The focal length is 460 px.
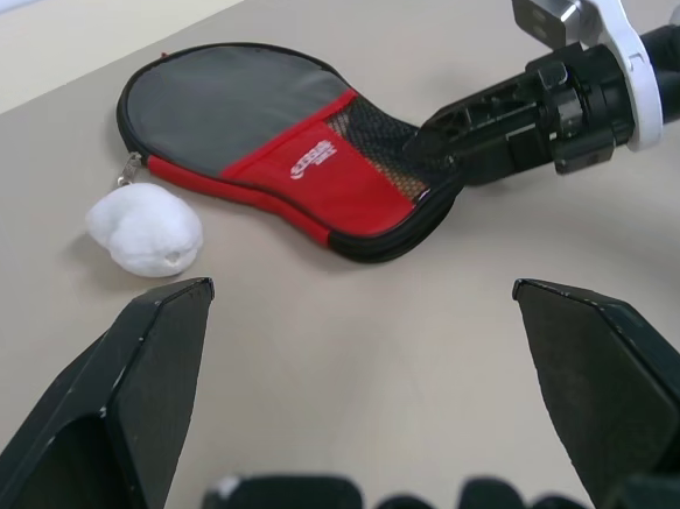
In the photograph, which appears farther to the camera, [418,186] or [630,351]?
[418,186]

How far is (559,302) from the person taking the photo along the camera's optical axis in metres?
0.088

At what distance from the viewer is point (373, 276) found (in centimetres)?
26.8

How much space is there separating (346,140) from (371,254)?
3.73 inches

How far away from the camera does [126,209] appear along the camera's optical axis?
0.244 m

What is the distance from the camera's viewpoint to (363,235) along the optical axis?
262 millimetres

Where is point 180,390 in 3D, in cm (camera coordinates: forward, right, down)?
(8.0, -2.8, 2.4)

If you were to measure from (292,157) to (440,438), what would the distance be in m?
0.192

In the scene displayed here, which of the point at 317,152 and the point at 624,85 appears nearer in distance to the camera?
the point at 624,85

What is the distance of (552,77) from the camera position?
22.0 cm

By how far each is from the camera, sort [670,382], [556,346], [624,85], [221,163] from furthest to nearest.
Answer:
1. [221,163]
2. [624,85]
3. [556,346]
4. [670,382]

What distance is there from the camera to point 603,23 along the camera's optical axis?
0.728 feet

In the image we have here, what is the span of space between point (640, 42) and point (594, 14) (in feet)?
0.091

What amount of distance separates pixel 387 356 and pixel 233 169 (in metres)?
0.155

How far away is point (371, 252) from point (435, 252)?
0.044 meters

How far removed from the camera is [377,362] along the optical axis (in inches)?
9.22

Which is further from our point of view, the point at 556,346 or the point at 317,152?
the point at 317,152

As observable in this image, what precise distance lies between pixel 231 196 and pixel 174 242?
0.207ft

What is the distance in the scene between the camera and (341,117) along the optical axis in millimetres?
334

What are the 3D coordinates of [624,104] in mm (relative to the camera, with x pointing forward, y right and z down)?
(220, 135, -71)

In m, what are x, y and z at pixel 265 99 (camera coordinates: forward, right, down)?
(0.355, -0.058, -0.120)

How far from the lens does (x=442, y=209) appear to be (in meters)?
0.283

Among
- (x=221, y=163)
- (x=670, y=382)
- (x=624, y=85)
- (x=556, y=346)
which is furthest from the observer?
(x=221, y=163)
